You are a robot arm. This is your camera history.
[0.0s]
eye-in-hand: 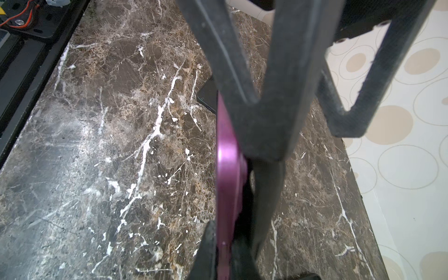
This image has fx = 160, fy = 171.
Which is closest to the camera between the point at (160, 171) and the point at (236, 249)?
The point at (236, 249) sits closer.
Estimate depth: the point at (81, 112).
24.0cm or so.
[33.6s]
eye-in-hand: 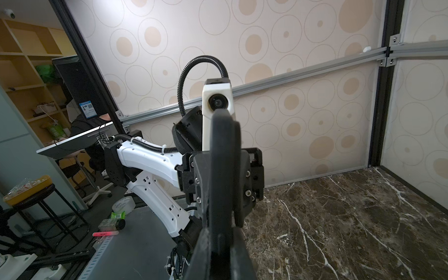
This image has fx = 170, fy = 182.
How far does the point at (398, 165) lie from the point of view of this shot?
64.8cm or so.
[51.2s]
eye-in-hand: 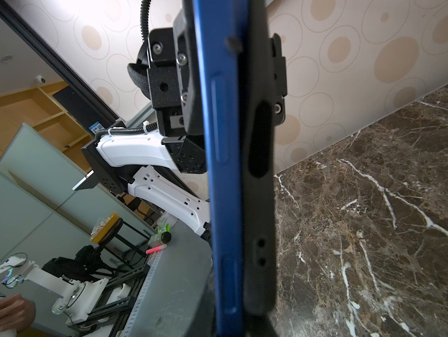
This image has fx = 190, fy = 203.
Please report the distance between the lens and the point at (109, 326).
Approximately 68.8cm.
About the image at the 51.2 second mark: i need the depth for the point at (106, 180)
I'd say 38.9cm.
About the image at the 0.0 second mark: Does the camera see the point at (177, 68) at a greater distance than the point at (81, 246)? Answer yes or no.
yes
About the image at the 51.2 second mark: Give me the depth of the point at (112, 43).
The point at (112, 43) sits about 57.2cm away.
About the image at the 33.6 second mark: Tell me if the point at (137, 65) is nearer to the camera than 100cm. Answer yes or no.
yes
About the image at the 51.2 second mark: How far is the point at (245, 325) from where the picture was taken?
The point at (245, 325) sits about 6.2cm away.
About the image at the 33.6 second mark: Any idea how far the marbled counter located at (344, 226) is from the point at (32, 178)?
They're about 313.7cm apart.
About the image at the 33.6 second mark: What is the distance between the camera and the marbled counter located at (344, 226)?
About 52.4cm.
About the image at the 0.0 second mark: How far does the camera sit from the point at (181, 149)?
Estimated at 28.0cm.
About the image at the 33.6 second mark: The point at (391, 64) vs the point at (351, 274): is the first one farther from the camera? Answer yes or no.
yes
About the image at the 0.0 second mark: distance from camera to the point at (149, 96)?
It's 29.4cm away.
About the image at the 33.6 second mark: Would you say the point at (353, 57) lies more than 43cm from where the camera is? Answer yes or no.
yes
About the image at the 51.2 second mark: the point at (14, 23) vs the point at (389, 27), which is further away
That's the point at (14, 23).
